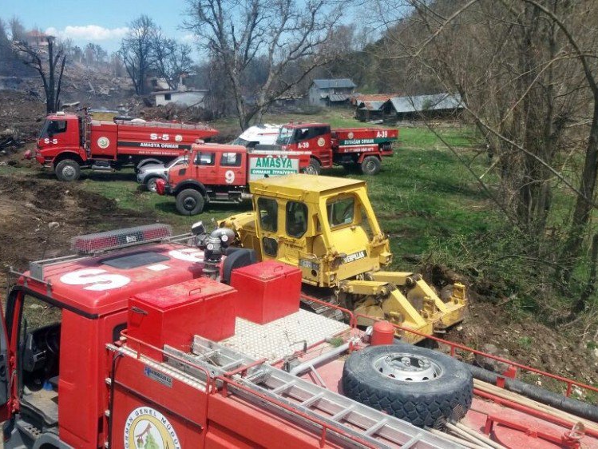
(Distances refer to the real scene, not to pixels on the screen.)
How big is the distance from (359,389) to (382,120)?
49.0 meters

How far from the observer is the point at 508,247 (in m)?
11.8

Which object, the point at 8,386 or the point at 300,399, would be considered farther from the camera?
the point at 8,386

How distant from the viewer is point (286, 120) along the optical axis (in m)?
48.1

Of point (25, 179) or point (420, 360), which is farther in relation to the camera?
point (25, 179)

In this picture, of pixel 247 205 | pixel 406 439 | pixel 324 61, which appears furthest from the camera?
pixel 324 61

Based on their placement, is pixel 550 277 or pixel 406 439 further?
pixel 550 277

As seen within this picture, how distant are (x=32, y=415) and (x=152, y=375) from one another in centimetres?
160

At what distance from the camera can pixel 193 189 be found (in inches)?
725

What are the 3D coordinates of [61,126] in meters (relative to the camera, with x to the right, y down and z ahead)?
(-9.36, -3.85, 22.79)

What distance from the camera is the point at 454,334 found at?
31.1 ft

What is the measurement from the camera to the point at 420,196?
2161 centimetres

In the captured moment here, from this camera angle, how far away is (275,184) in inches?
347

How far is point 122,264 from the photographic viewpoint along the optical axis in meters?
4.98

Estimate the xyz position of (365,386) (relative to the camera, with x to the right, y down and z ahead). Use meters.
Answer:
(0.40, 0.98, 3.55)

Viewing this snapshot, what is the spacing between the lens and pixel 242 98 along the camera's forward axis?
3416 cm

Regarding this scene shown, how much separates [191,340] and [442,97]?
40.5ft

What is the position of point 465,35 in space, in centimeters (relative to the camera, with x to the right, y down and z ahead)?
(374, -424, 1320)

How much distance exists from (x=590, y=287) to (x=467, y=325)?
8.91 ft

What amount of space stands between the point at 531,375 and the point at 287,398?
6220 millimetres

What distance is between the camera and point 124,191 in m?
21.5

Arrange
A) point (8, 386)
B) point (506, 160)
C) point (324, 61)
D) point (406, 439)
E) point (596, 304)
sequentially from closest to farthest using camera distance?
1. point (406, 439)
2. point (8, 386)
3. point (596, 304)
4. point (506, 160)
5. point (324, 61)

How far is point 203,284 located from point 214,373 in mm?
931
